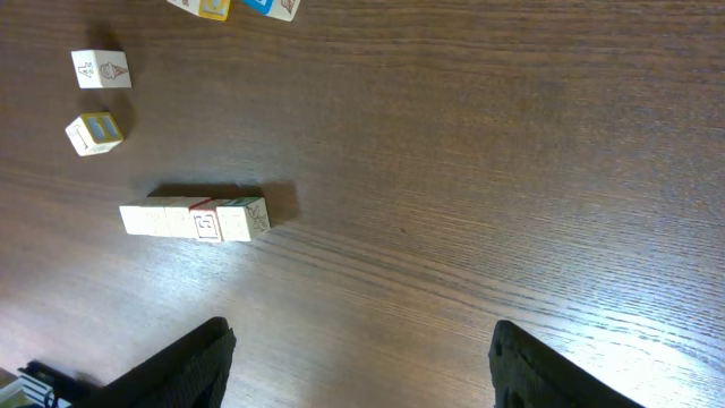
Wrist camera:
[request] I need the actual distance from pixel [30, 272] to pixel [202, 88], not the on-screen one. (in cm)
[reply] 43.8
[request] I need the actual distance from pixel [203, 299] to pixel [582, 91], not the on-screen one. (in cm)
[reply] 38.8
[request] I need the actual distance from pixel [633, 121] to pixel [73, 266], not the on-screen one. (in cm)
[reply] 60.3
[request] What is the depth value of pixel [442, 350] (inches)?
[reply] 11.8
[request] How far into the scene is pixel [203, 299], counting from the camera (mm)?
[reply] 394
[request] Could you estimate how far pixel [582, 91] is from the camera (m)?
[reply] 0.212
